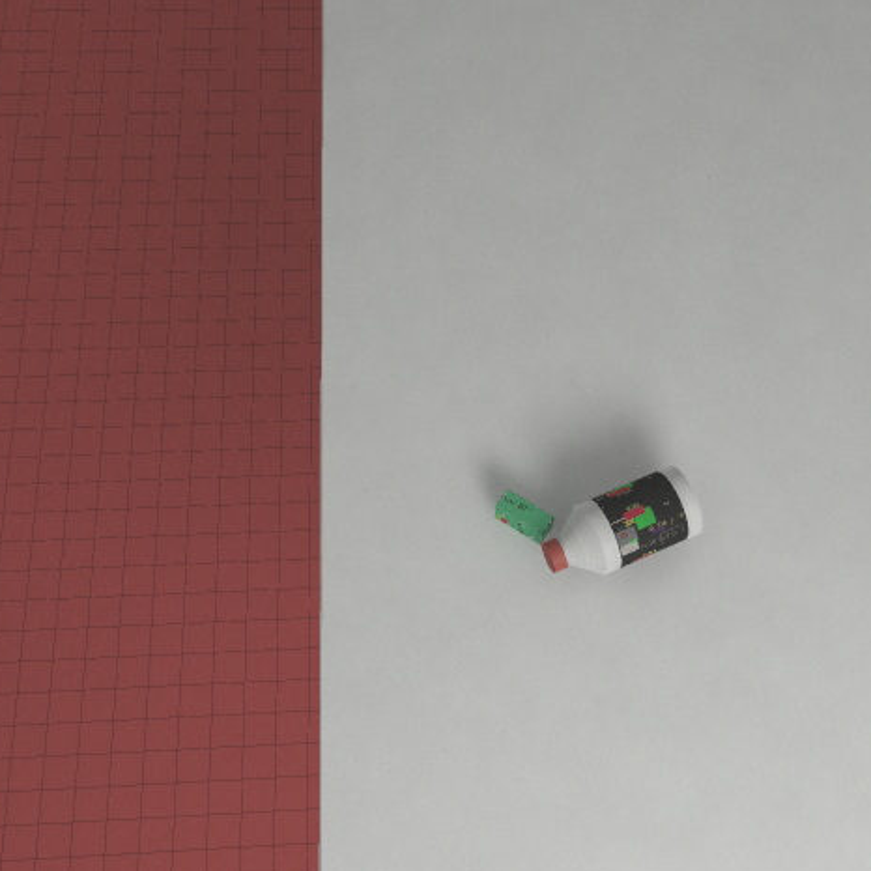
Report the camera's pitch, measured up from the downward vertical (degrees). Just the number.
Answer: 24
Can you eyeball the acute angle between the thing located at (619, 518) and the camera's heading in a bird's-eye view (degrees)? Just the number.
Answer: 70
